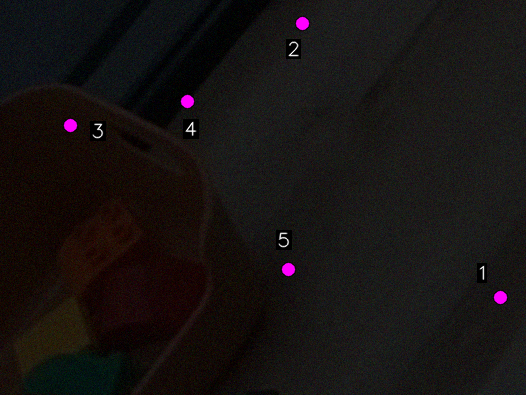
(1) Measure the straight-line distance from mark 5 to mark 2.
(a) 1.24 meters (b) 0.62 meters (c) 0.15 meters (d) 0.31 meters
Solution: c
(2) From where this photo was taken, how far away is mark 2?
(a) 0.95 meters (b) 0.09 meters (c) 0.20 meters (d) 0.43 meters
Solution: d
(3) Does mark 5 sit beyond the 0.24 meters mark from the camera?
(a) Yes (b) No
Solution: a
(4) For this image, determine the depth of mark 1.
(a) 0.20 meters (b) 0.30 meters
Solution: b
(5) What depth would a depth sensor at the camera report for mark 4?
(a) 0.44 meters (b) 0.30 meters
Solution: a
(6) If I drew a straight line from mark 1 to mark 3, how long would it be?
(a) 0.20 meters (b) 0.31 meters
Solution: a
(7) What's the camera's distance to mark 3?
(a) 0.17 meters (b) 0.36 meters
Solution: b
